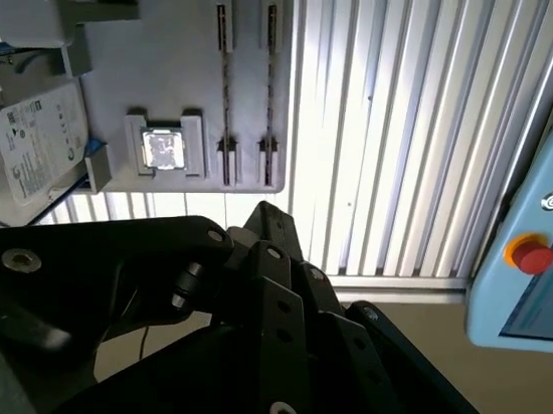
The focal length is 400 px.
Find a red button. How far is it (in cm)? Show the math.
Position in the image: (533, 258)
Edge pixels: (524, 273), (539, 243)
Size in the image = sqrt((539 - 524)**2 + (273 - 243)**2) = 34 px
Real size ~ 2.9 cm
Distance from the camera = focal length * real size / size in the image = 400 * 2.9 / 34 = 34.1 cm
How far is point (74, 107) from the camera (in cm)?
31.3
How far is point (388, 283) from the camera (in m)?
0.431
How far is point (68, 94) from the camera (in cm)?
30.3
